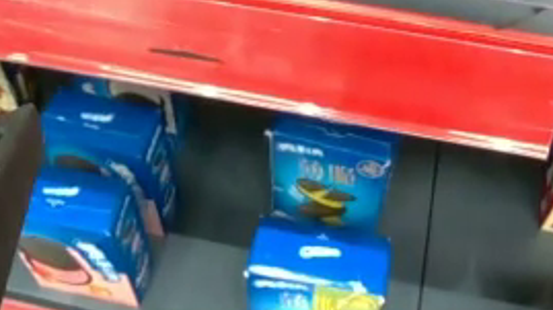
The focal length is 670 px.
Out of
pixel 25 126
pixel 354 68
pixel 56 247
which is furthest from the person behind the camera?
pixel 56 247

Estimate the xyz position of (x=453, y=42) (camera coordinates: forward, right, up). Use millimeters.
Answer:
(212, 55, 35)

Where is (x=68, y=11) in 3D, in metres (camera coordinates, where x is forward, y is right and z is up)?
(0.236, -0.074, 0.051)

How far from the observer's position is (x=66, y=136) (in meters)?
0.53

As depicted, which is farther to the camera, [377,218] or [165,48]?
[377,218]

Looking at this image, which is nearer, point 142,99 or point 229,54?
point 229,54

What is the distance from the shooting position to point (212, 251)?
0.62 metres

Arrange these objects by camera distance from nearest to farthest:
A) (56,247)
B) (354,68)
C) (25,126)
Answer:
(25,126) → (354,68) → (56,247)

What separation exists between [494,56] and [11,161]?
156 millimetres

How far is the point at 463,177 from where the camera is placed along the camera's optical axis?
65.3cm

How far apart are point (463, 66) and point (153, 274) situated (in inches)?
17.53

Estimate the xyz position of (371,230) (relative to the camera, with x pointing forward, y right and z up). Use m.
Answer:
(0.596, 0.083, -0.067)

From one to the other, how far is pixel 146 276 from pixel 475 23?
1.459 feet

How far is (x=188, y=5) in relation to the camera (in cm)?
22.5

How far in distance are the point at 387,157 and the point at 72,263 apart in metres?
0.26

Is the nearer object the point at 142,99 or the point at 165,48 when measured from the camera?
the point at 165,48

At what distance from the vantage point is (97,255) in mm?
514

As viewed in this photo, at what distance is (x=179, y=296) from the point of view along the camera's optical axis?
0.59m

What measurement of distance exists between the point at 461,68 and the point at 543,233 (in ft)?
1.50

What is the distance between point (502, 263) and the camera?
60.6 cm

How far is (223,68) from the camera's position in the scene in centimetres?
23.6

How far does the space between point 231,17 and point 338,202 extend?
0.37m

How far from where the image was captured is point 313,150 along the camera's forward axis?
533 mm
